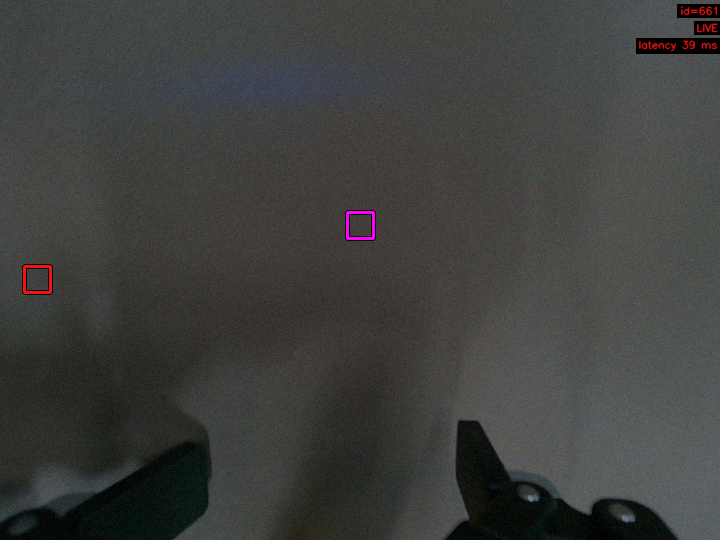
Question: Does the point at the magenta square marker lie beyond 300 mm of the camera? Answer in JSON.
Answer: {"result": false}

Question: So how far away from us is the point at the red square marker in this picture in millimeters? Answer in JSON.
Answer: {"result_mm": 104}

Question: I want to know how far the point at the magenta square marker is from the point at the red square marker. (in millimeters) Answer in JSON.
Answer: {"result_mm": 84}

